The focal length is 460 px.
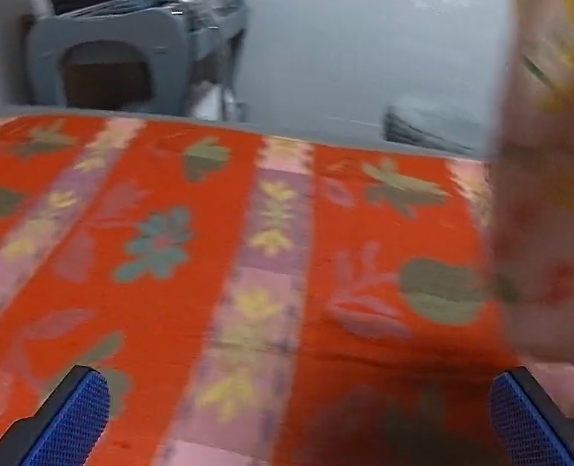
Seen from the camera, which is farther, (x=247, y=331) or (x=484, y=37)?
(x=484, y=37)

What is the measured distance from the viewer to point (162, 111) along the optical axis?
0.796 m

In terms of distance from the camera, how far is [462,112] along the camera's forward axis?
0.912 m

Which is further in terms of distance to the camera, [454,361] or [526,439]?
[454,361]

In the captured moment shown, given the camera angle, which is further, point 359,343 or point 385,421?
point 359,343

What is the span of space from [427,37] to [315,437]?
116.7 cm

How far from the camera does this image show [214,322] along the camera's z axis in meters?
0.322

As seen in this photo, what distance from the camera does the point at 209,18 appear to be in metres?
0.811

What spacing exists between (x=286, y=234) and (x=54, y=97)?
67.1cm

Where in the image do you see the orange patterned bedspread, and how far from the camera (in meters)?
(185, 324), 0.318 meters

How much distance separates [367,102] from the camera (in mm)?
1272

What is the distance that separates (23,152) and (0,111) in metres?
0.228

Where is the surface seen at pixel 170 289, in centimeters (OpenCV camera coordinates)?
(-9.1, 4.4, 34.8)

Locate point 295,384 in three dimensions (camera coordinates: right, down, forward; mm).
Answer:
(5, 96, 281)

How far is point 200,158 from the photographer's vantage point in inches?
20.62

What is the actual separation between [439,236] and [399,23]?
0.924 metres

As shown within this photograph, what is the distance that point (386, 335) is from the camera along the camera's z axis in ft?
1.054

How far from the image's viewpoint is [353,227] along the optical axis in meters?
0.427
